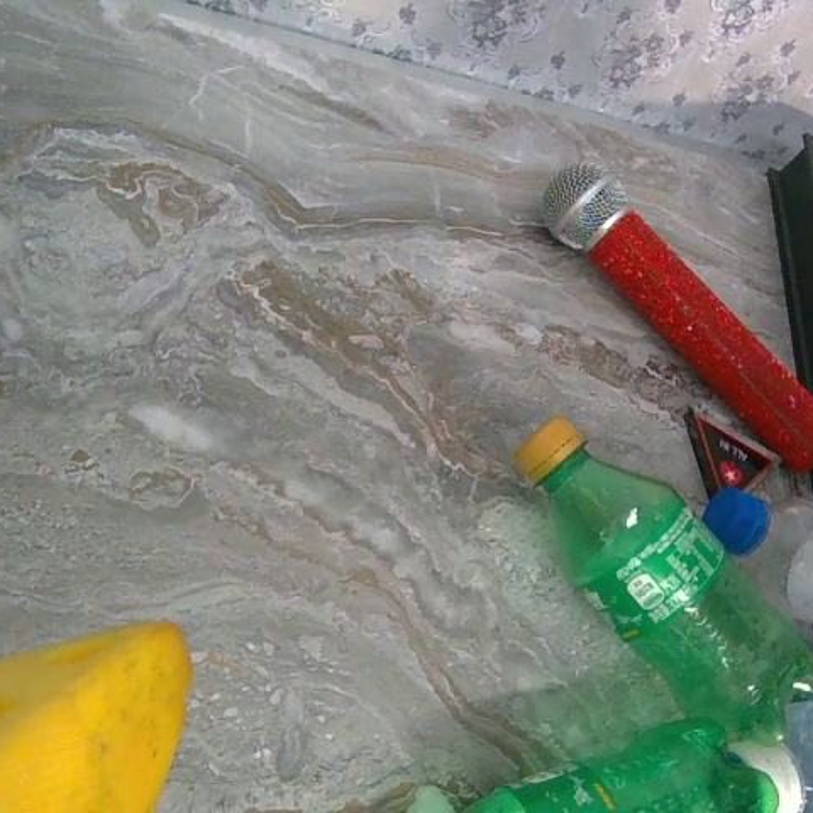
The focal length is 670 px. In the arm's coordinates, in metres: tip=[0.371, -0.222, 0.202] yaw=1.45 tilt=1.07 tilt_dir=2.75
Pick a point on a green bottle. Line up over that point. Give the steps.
Green bottle: pixel (676, 769)
Where the gripper would land: (284, 752)
Error right in the image: about 0.129 m
Error up in the image: about -0.003 m
Image right, in the arm's axes = (cos(yaw), sin(yaw)) = (cos(1.45), sin(1.45)) = (0.121, 0.993)
Image up, in the arm's axes = (-sin(yaw), cos(yaw)) = (-0.993, 0.121)
Move = error right * image right + error up * image up = 0.129 * (0.121, 0.993) + (-0.003) * (-0.993, 0.121) = (0.019, 0.128) m
Target = tip + move = (0.371, -0.222) + (0.019, 0.128) = (0.390, -0.094) m
Length of the move = sqrt(0.019^2 + 0.128^2) = 0.129 m
Lined up before moving (within 0.02 m)? 0.129 >= 0.02, so no
